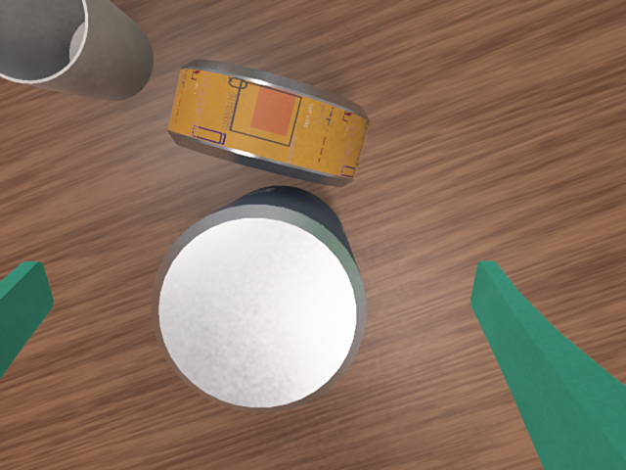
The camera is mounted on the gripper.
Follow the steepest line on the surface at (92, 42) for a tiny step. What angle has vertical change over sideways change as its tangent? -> 90 degrees.
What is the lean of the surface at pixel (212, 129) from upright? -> 69 degrees.
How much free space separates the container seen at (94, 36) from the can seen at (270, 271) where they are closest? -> 7 centimetres.
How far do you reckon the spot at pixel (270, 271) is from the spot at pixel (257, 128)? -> 5 centimetres.
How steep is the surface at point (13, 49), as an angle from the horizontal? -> 89 degrees.
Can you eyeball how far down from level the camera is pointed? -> 81 degrees.
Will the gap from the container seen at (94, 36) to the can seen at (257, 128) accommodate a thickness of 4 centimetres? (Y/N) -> N.
